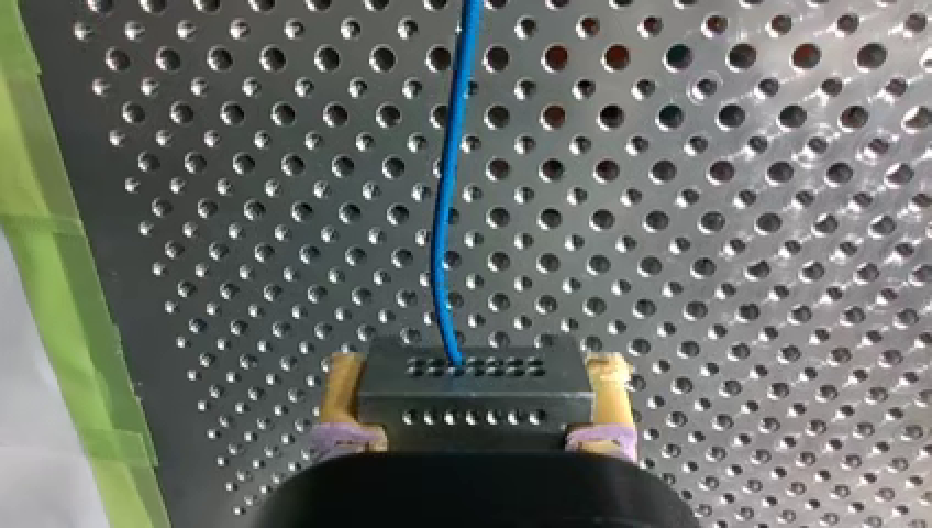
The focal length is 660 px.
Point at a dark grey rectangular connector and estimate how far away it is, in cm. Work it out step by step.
Pixel: (500, 403)
Edge pixels: (359, 394), (592, 394)
Span in pixels = 592 − 359 = 233 px
Physical span ≈ 3.9 cm
Depth = focal length × physical span / span in pixels = 660 × 3.9 / 233 = 11.0 cm
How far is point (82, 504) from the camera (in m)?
0.393
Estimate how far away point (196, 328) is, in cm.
31.1
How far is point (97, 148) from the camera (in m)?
0.264
